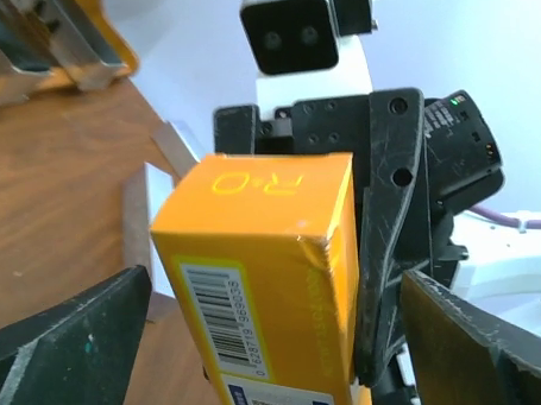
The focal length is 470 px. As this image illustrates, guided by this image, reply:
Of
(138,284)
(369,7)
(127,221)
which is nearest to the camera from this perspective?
(138,284)

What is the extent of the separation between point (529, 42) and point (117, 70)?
1.744 ft

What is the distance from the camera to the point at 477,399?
0.084 metres

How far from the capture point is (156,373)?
16.34 inches

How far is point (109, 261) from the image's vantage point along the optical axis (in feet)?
1.478

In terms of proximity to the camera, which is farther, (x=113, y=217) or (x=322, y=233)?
(x=113, y=217)

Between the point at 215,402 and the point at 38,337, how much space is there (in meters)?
0.398

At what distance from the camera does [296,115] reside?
0.217 meters

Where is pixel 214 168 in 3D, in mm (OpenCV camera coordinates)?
(-16, -10, 132)

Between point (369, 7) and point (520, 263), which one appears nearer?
point (369, 7)

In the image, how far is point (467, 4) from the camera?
60.6 cm

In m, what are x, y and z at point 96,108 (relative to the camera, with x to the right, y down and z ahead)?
(-0.214, -0.116, 0.584)

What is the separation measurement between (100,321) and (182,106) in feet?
2.198

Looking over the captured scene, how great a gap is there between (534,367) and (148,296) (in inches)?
4.60

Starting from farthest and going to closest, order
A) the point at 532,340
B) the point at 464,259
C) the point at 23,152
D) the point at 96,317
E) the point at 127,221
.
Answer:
the point at 127,221, the point at 23,152, the point at 464,259, the point at 96,317, the point at 532,340

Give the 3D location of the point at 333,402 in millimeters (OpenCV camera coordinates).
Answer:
(18, 58, 133)

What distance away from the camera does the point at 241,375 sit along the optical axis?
13.9 centimetres

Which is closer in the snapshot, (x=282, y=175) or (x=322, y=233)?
(x=322, y=233)

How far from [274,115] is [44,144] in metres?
0.333

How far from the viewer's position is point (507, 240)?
328 mm

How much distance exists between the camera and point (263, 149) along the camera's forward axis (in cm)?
22.3

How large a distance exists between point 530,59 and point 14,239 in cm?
64.2

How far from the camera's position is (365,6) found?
0.211 m
